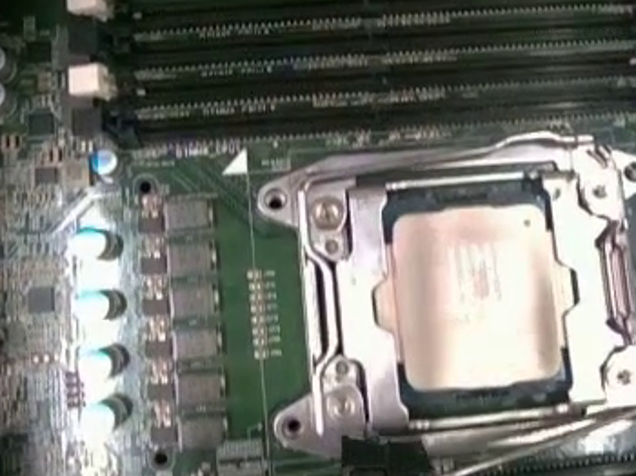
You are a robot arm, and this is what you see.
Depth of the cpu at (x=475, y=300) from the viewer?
The range from the camera to the cpu at (x=475, y=300) is 17.7 centimetres.
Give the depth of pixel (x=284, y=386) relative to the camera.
From the viewpoint of this photo, pixel (x=284, y=386) is 18.2 centimetres away.
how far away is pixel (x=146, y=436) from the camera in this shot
The z-distance from the camera to pixel (x=146, y=436) is 18.0 centimetres.
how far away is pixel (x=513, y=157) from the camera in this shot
The distance between the lens and pixel (x=513, y=157) is 18.5 centimetres.
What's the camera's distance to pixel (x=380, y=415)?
Pixel (x=380, y=415) has a depth from the camera of 17.6 centimetres.
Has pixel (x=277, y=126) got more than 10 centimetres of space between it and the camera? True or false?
true
